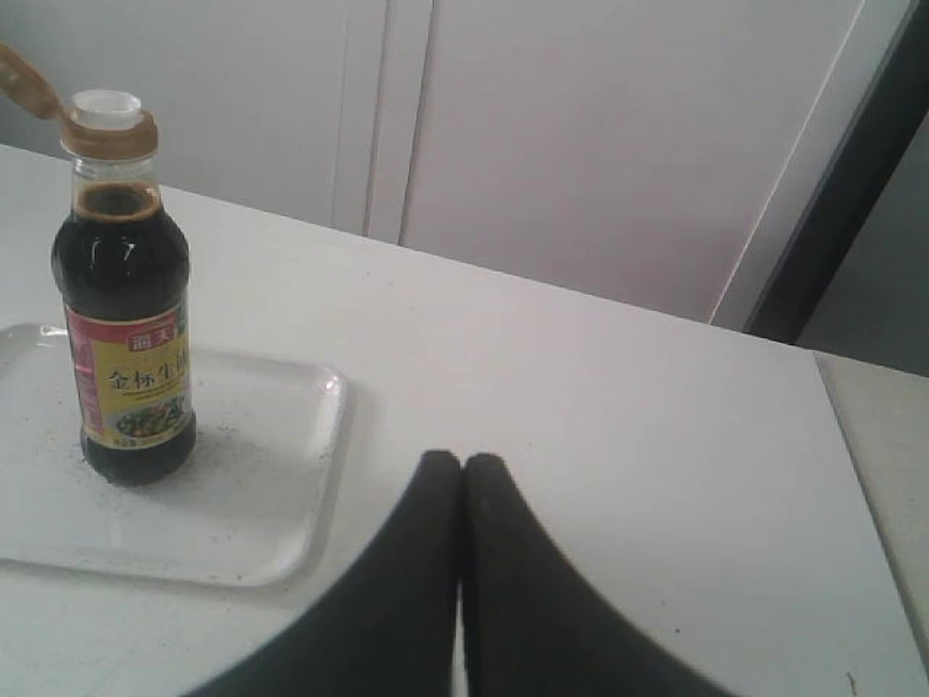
Determine the lateral and vertical displacement of the end effector required to align it with the tray at pixel (230, 522) in the tool frame. Use a full sentence. Centering the claw on the tray at pixel (230, 522) means moving it 13.9 centimetres left and 20.0 centimetres down.
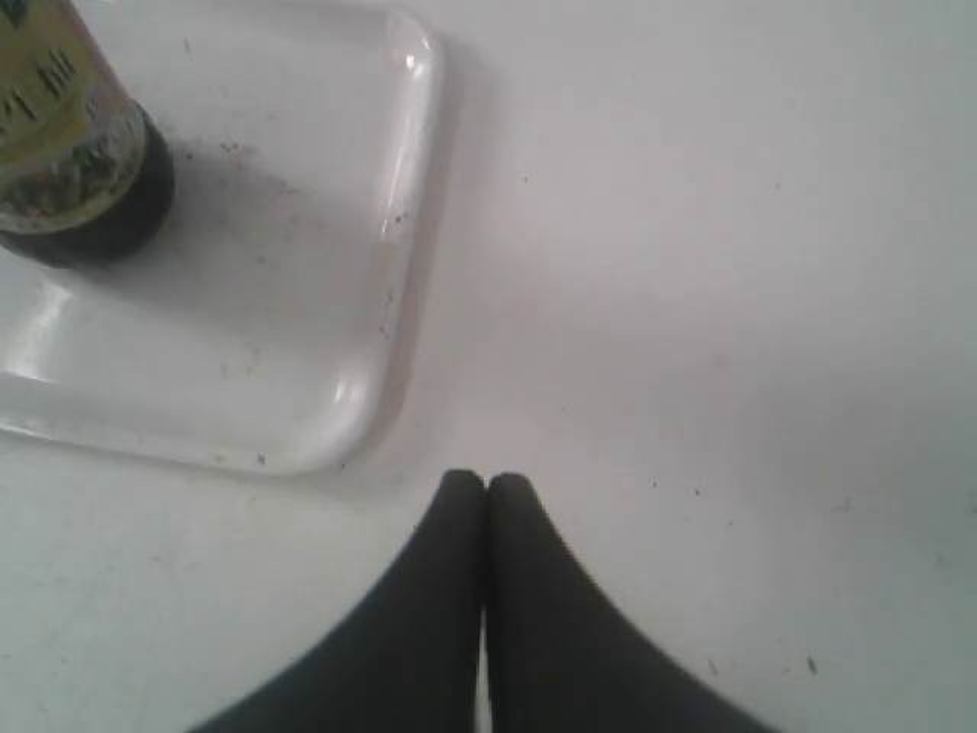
Determine the lateral and vertical displacement of the end effector required to align it with the bottle at pixel (86, 164) in the tool frame. Use a full sentence. Centering the claw on the bottle at pixel (86, 164) means moving it 12.1 centimetres left and 3.9 centimetres up.
